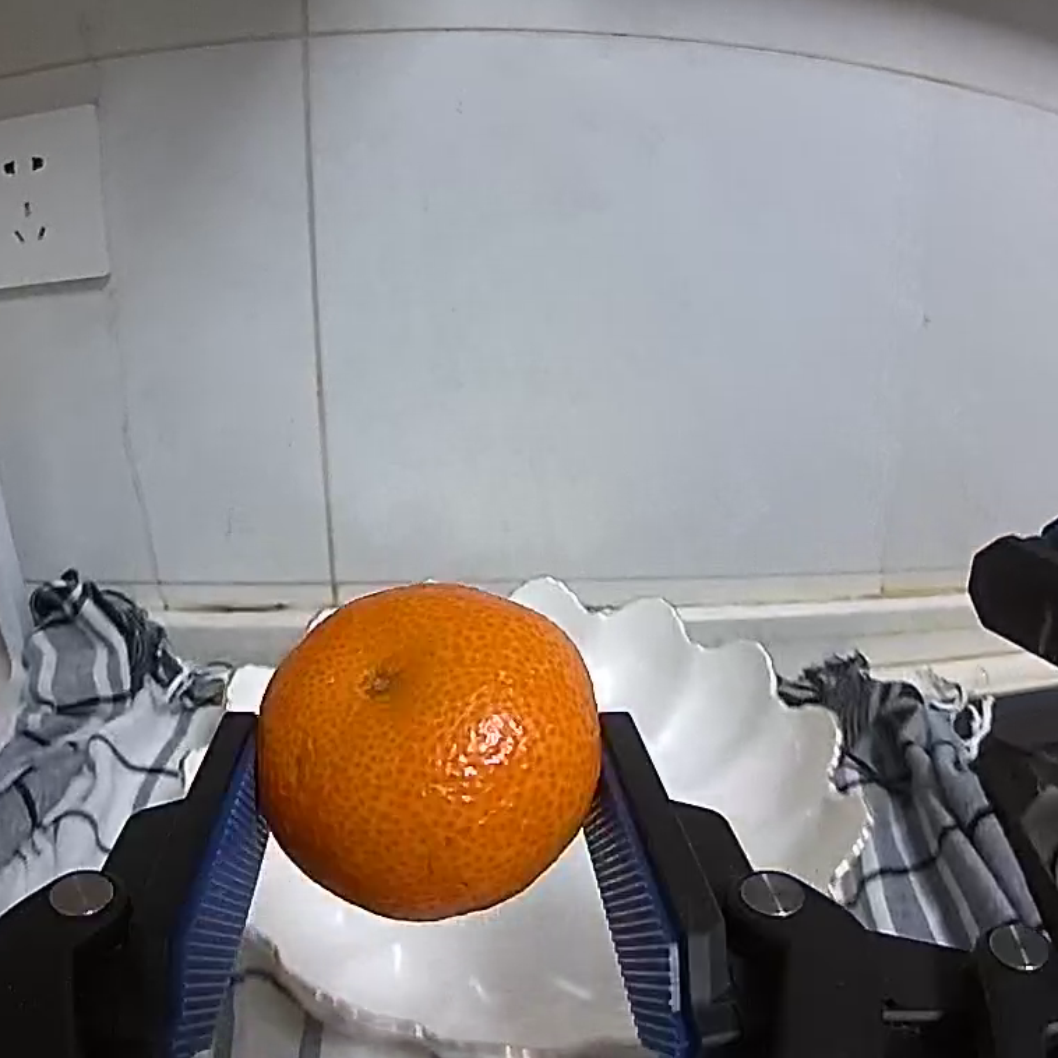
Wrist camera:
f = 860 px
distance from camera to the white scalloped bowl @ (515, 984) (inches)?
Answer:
12.0
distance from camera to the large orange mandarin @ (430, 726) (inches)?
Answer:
3.9
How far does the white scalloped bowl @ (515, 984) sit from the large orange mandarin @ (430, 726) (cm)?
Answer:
26.5
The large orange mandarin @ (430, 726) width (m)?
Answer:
0.043
